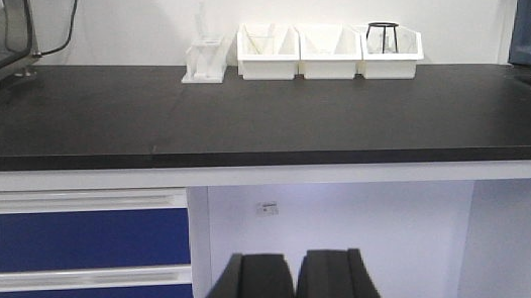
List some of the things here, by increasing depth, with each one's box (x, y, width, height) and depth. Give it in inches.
- white plastic holder: [182, 37, 48, 46]; 48.4 in
- white plastic bin: [354, 25, 70, 54]; 49.6 in
- white plastic bin: [237, 24, 63, 56]; 51.1 in
- white plastic bin: [297, 24, 64, 55]; 57.0 in

